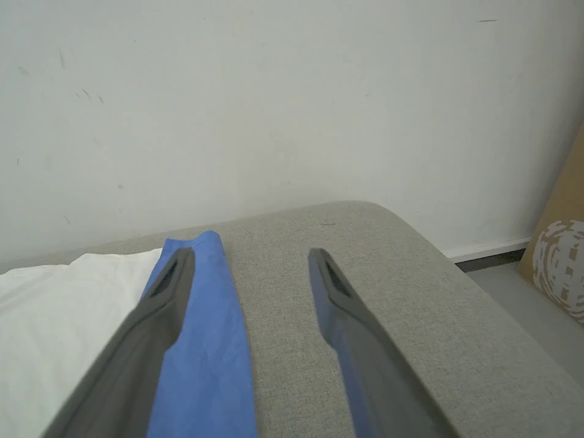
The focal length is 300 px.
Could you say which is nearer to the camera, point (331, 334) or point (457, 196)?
point (331, 334)

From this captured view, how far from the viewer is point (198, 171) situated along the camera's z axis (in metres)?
0.536

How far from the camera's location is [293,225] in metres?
0.442

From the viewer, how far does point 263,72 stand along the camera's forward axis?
475mm

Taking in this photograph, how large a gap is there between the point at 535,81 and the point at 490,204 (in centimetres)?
26.6

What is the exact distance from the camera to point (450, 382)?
23.9cm

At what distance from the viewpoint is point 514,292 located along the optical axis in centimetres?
76.1

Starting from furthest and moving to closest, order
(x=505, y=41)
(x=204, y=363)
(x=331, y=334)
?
1. (x=505, y=41)
2. (x=204, y=363)
3. (x=331, y=334)

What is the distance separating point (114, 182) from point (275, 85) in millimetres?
334

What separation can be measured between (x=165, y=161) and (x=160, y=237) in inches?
5.90

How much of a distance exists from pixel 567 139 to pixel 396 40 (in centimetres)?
47.2

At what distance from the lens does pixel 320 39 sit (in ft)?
1.547

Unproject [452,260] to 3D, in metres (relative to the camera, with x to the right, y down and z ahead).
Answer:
(0.400, 0.104, 0.810)

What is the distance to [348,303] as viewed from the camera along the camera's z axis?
8.5 centimetres

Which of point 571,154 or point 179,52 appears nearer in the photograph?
point 179,52

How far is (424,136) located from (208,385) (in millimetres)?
573

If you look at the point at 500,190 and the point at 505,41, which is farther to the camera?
the point at 500,190

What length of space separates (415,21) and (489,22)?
0.443 ft

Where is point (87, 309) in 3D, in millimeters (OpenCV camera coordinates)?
(-220, 98, 296)

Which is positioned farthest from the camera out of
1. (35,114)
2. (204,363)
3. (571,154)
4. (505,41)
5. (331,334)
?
(571,154)

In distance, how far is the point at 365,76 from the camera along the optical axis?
0.520 metres

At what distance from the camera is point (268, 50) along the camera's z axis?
46.1 centimetres

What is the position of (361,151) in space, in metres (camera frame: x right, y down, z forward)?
(0.130, -0.129, 0.592)
